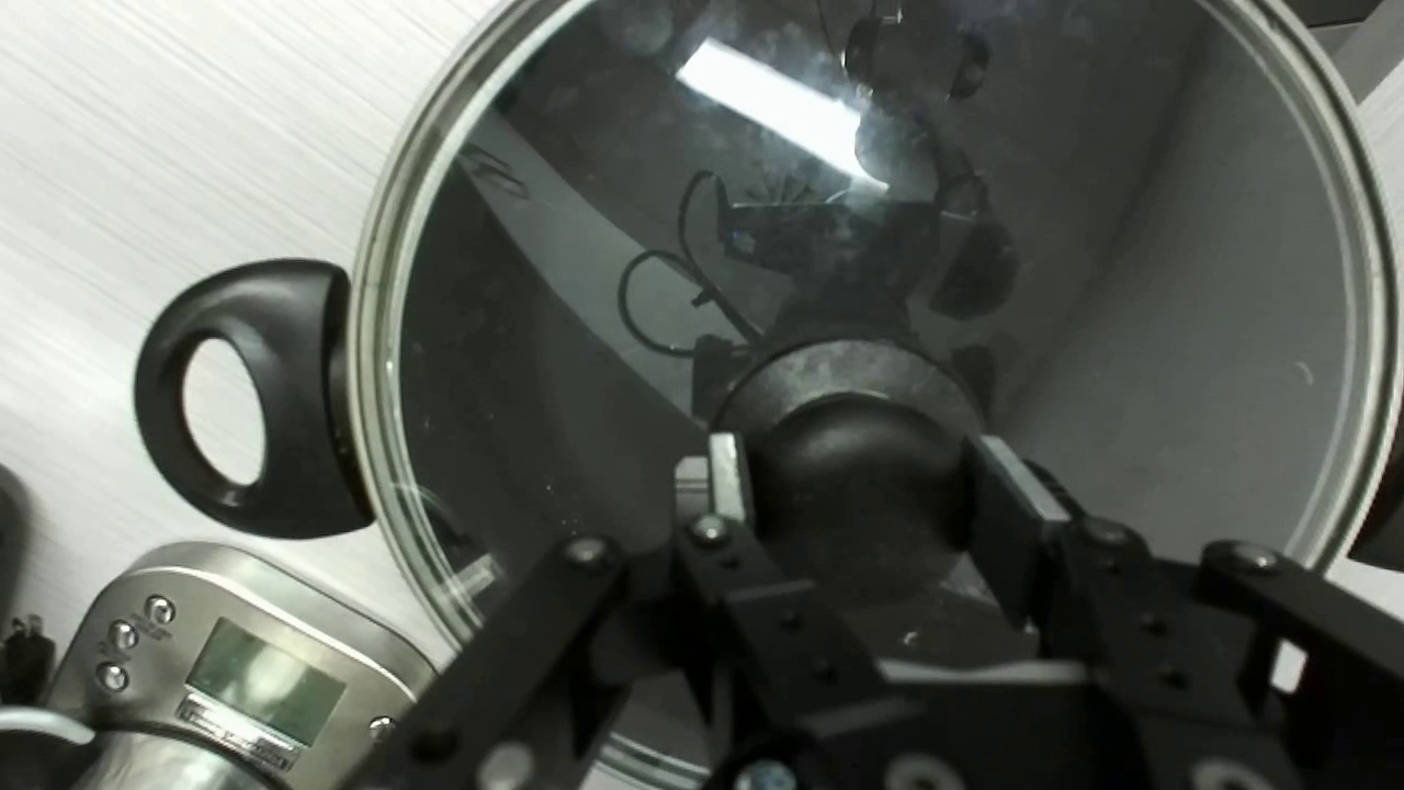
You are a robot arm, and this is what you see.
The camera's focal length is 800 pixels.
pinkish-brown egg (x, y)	Not in this picture
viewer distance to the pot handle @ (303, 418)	21 cm
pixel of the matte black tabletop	No matte black tabletop in this image
